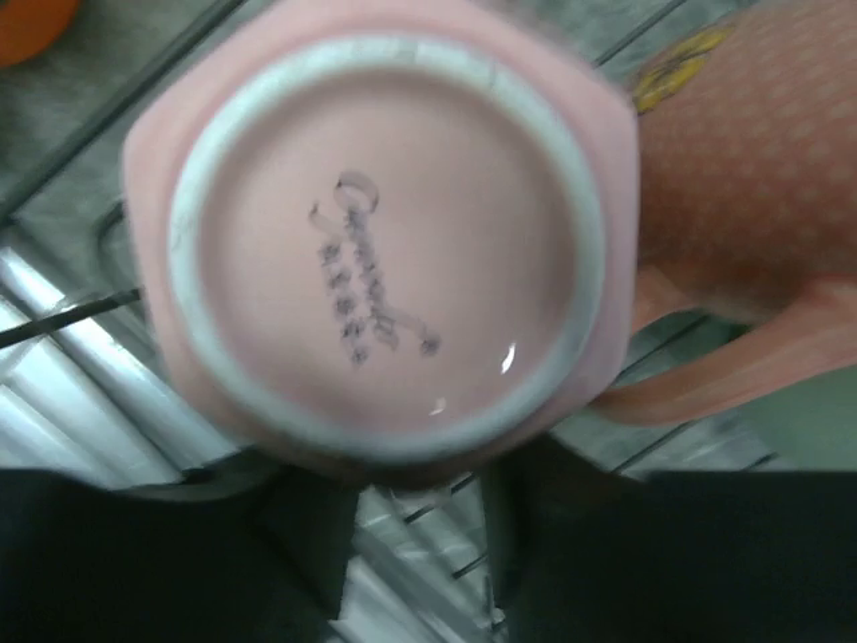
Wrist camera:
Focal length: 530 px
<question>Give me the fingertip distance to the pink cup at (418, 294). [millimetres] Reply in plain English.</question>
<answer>Distance from the claw tips to the pink cup is estimated at 91 millimetres.</answer>
